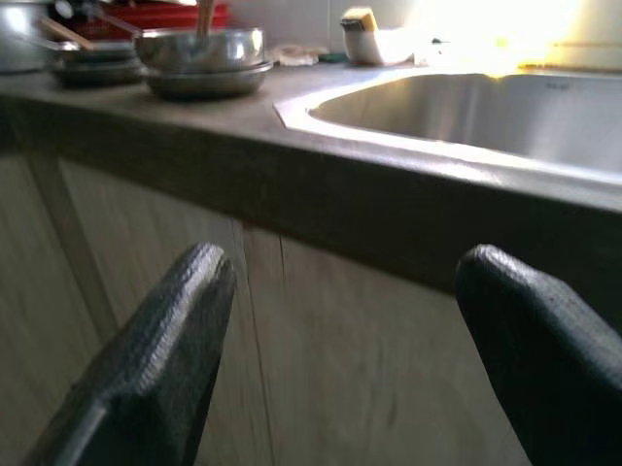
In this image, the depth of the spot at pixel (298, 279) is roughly 34.6 cm.
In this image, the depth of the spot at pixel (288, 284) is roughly 36.0 cm.
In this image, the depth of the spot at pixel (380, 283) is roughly 29.0 cm.
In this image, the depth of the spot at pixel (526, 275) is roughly 7.8 cm.
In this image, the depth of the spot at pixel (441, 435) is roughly 32.7 cm.
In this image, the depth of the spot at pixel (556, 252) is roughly 19.5 cm.
